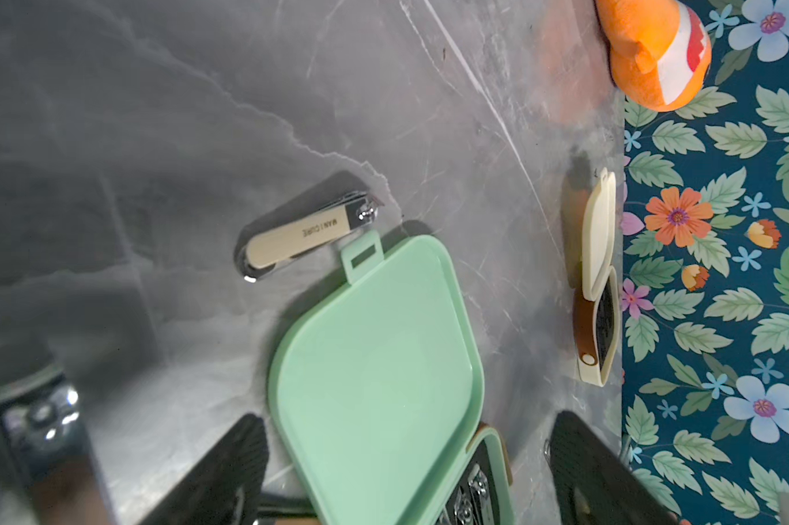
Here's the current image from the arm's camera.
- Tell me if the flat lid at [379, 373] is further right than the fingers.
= No.
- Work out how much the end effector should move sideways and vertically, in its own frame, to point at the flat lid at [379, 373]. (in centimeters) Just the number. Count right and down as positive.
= [-1.7, 4.9]
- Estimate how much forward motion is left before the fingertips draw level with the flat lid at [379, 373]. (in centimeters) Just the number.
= 6.1
